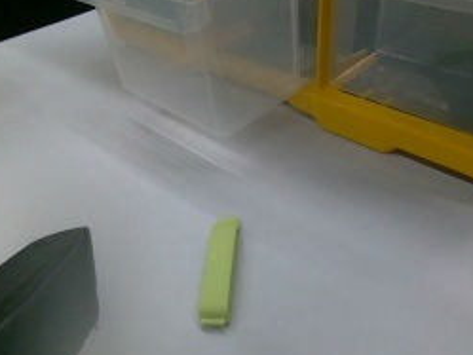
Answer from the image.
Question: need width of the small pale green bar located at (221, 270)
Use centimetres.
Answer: 1.5 cm

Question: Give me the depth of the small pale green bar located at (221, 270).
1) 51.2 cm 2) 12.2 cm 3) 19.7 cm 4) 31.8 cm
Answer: 3

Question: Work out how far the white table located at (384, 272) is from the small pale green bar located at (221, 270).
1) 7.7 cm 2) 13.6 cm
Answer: 1

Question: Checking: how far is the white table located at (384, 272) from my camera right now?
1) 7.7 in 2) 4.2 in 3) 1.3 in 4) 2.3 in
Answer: 1

